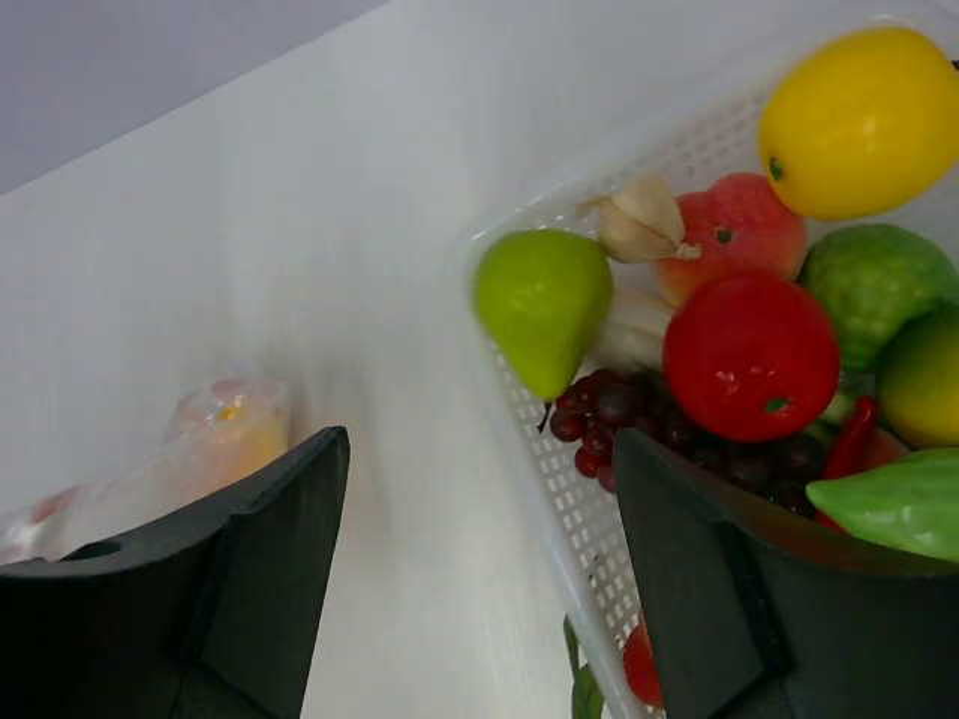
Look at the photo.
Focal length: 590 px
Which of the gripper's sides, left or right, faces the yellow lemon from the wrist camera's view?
right
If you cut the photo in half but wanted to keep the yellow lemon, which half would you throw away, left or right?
left
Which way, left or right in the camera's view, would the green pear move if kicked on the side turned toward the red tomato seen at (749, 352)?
left
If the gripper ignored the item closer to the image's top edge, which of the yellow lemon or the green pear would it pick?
the green pear
